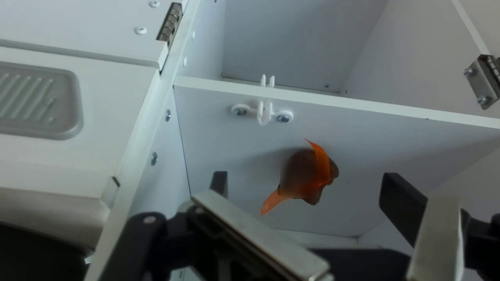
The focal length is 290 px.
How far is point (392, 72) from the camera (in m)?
0.382
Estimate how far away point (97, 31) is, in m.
0.187
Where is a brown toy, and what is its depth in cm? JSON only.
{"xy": [300, 175], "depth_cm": 22.6}
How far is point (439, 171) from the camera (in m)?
0.246
